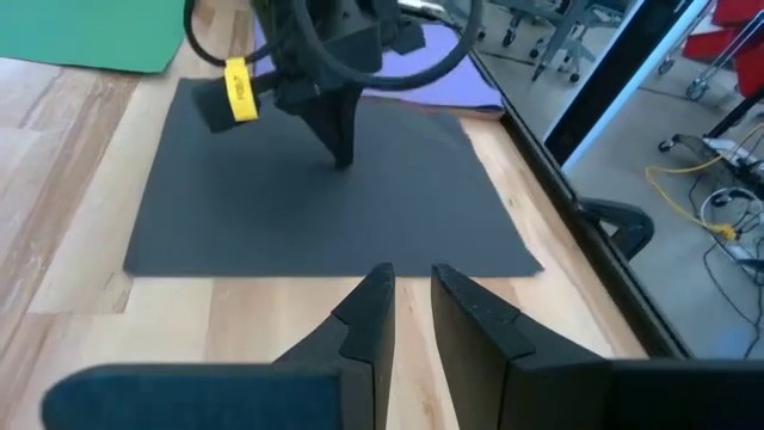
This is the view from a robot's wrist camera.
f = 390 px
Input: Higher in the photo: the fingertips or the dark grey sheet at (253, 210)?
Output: the dark grey sheet at (253, 210)
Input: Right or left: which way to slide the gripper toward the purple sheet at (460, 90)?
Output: right
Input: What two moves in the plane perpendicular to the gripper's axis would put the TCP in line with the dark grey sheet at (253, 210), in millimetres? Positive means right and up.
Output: [-105, -41]
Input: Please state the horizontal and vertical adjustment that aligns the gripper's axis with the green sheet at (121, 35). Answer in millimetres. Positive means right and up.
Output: [-277, 92]
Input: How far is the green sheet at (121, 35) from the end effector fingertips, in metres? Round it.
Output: 0.45
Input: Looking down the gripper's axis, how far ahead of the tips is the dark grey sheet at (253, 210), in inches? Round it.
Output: 7
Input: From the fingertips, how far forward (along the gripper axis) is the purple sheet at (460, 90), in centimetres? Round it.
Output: 42
